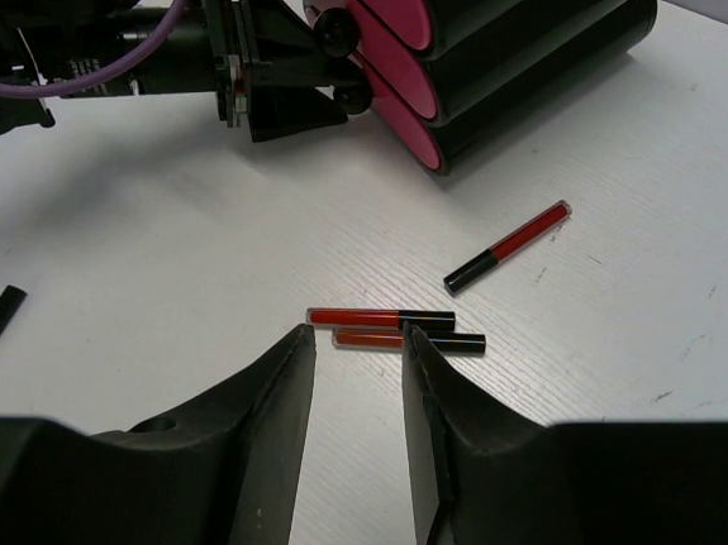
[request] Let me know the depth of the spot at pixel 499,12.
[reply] 25 centimeters
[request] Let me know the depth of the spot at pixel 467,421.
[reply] 8 centimeters
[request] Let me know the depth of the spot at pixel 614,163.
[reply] 36 centimeters
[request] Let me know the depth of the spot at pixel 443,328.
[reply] 33 centimeters
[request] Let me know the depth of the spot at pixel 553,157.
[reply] 37 centimeters
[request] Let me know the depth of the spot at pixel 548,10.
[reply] 29 centimeters
